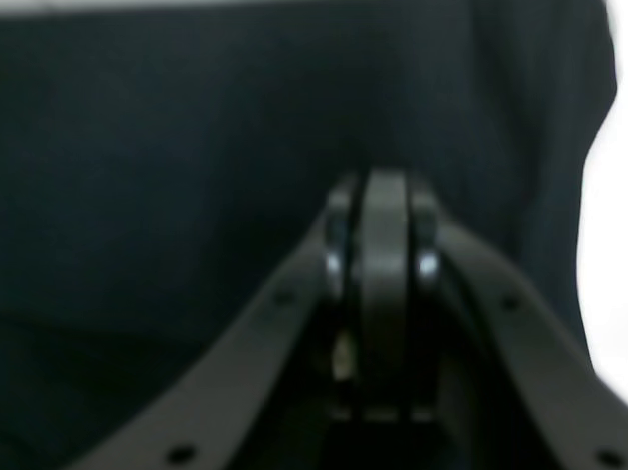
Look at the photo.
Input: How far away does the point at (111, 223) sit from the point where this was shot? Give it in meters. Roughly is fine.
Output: 0.18 m
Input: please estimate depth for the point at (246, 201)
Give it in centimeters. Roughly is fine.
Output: 18 cm
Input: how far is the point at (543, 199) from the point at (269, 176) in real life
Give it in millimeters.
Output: 87 mm
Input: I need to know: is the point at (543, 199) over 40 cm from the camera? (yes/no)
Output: no
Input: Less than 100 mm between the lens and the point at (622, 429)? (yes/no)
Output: yes
